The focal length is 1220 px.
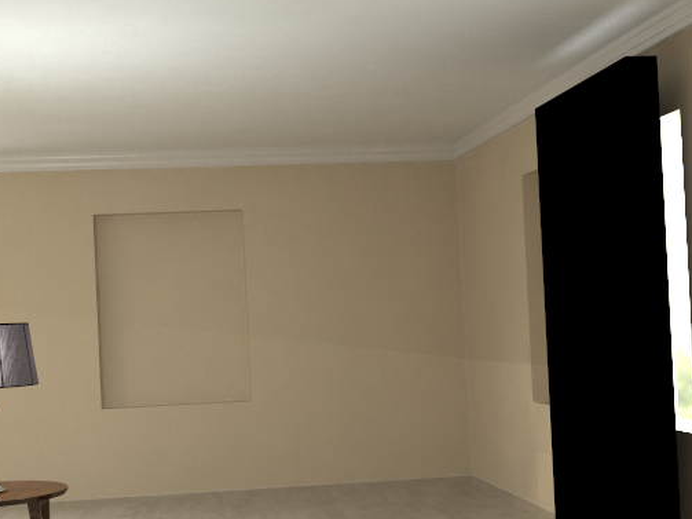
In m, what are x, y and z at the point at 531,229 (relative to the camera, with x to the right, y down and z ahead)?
(1.09, -0.18, 7.24)

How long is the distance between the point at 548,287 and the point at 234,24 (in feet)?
6.79

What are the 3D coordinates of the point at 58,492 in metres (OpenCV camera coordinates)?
(-1.15, 0.93, 4.81)

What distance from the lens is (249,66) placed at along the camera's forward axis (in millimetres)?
5825

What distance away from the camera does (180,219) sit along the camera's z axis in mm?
8550

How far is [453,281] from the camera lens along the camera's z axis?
868 centimetres

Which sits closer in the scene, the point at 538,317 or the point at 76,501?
the point at 538,317

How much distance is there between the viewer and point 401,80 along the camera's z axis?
20.8 feet

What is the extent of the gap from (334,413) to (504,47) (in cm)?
356

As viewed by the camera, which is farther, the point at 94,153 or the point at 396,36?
the point at 94,153

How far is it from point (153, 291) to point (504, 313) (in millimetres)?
2477

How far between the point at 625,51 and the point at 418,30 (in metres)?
0.97

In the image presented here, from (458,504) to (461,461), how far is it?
1307mm

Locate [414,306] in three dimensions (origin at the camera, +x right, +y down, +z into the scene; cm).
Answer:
(48, 33, 863)

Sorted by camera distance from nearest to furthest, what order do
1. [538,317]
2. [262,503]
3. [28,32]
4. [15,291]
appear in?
[28,32] → [538,317] → [262,503] → [15,291]

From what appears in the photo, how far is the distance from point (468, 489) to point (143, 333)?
2.48 metres

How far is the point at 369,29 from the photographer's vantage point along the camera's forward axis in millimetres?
5210

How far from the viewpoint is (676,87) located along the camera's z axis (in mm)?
5126

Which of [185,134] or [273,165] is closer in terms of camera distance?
[185,134]

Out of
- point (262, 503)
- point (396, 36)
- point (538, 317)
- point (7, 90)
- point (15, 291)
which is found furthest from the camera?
point (15, 291)

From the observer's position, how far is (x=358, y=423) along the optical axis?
27.9ft

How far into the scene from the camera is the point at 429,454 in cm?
858

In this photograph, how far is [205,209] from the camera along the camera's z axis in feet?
27.7
